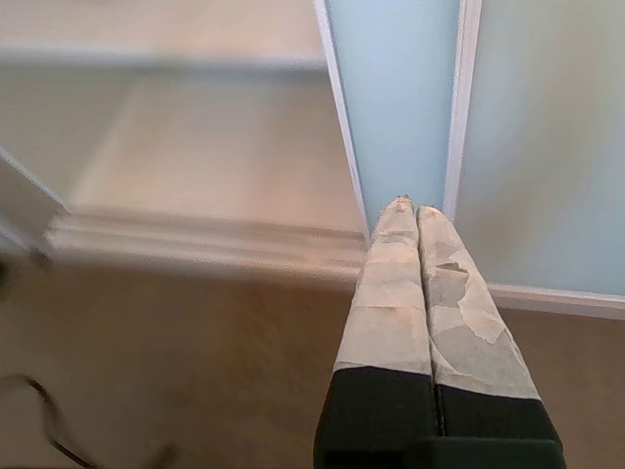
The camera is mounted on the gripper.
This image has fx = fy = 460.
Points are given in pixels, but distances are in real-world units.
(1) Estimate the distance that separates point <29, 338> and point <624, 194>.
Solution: about 121.0 cm
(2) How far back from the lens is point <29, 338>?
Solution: about 110.0 cm
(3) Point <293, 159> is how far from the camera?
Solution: about 113.6 cm
